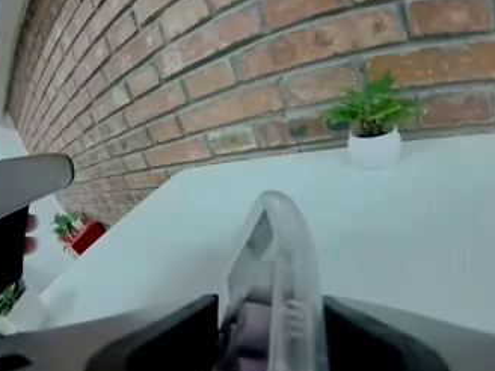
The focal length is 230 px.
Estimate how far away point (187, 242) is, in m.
0.255
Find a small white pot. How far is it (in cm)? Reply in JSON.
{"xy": [375, 148], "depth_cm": 23.1}
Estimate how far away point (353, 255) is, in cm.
16.6
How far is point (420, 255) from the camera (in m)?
0.142
